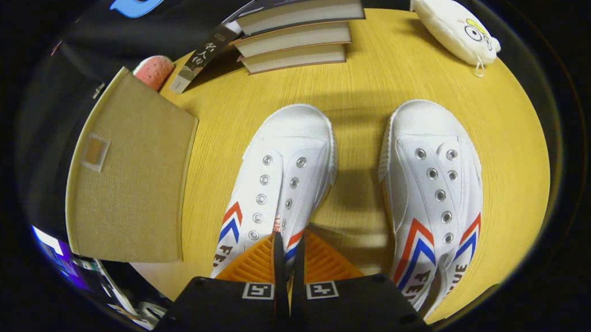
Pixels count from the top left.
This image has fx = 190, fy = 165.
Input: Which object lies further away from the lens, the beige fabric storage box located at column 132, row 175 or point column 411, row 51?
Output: point column 411, row 51
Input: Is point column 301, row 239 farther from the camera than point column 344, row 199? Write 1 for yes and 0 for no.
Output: 0
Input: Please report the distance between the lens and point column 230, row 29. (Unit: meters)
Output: ~0.182m
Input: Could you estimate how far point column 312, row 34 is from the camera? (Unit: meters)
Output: ~0.186m
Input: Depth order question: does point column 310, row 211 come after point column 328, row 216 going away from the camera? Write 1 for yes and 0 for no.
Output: 0
